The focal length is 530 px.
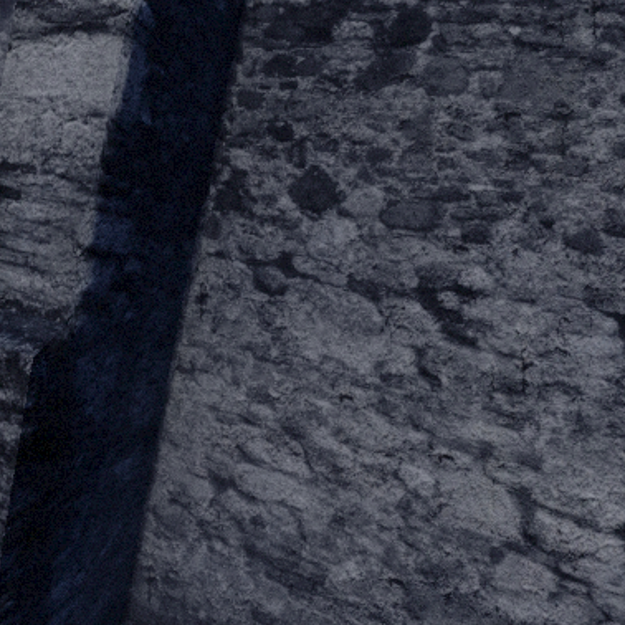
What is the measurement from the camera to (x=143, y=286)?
271 cm

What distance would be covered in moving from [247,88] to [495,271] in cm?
175

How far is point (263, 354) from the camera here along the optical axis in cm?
311

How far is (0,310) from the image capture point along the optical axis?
221cm

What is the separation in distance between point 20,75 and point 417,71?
79.8 inches

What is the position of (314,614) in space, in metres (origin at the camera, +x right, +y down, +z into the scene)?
(-0.01, 1.66, 3.09)

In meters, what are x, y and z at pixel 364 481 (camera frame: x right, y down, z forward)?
(0.26, 0.91, 3.02)

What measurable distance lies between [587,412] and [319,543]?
5.03 feet

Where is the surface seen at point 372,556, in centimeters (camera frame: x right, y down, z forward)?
(30, 130, 302)

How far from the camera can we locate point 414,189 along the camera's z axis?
9.55 feet

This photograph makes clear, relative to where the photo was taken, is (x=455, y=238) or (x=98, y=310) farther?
(x=455, y=238)

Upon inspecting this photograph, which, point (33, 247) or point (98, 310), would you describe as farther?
point (98, 310)

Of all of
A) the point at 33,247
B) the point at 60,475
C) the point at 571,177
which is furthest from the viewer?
the point at 571,177

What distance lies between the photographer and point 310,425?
10.1 ft

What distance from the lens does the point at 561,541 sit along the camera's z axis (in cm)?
283

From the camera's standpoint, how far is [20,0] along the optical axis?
2173 millimetres

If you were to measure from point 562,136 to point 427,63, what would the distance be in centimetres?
78

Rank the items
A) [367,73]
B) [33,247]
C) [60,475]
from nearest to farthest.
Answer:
[33,247] < [60,475] < [367,73]

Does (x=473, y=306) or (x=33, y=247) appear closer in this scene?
(x=33, y=247)

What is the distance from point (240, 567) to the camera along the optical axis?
3177 mm

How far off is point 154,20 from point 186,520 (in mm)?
2774

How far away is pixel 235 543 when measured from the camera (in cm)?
318

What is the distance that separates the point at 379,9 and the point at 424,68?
44 cm
